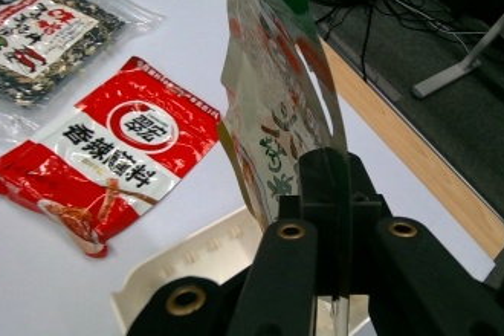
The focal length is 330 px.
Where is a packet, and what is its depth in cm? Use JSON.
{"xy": [100, 164], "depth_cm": 35.5}
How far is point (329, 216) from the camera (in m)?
0.079
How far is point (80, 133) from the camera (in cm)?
36.8
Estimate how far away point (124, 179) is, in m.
0.355
